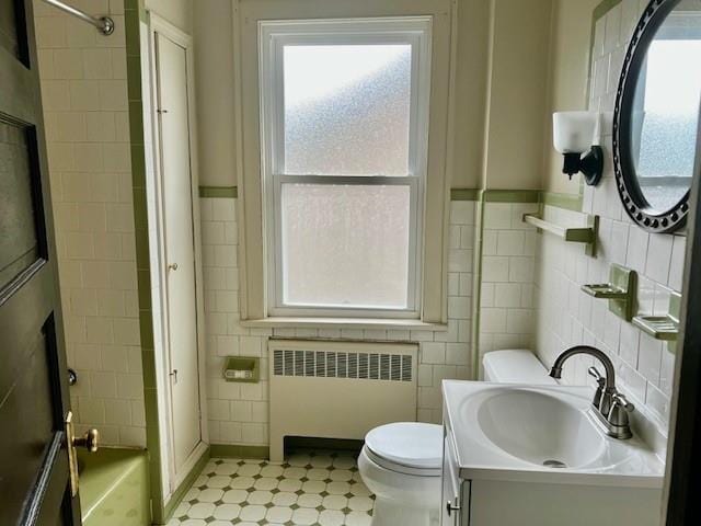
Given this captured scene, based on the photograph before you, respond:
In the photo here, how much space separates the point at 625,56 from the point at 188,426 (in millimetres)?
2327

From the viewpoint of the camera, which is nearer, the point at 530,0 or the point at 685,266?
the point at 685,266

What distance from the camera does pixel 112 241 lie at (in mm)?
2238

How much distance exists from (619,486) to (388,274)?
1.72 m

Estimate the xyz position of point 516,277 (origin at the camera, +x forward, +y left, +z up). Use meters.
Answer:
(2.62, -0.76, -0.07)

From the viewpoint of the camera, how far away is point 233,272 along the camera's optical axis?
2850 millimetres

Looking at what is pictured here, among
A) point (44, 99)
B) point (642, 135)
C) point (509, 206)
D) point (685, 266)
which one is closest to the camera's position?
point (685, 266)

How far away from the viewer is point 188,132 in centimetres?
266

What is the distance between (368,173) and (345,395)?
1.10 metres

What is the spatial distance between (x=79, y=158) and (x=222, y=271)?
884 millimetres

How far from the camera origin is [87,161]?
2199 mm

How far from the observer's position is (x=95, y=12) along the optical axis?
2.09 m

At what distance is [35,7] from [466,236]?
2004mm

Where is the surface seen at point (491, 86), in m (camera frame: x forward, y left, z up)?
(2.53, -0.62, 0.78)

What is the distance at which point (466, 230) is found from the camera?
2.74 metres

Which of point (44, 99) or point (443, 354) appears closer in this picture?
point (44, 99)

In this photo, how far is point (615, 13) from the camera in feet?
5.67

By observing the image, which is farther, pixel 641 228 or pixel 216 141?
pixel 216 141

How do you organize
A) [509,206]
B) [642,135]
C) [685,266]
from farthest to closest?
1. [509,206]
2. [642,135]
3. [685,266]

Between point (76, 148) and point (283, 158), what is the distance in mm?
974

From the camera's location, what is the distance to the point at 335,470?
2.87 meters

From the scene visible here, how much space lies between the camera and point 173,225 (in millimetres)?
2475

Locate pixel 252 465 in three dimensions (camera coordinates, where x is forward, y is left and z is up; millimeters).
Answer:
(2908, 497, -1025)
